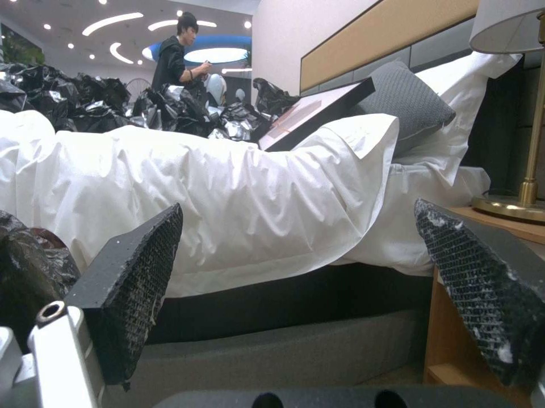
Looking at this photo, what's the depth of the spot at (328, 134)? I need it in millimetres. 704 millimetres
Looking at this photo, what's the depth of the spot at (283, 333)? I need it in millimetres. 781 millimetres
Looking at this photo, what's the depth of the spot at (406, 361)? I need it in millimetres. 945 millimetres
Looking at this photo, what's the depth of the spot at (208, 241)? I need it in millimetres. 599 millimetres
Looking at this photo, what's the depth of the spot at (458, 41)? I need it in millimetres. 1071 millimetres
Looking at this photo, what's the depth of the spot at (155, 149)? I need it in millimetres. 610 millimetres
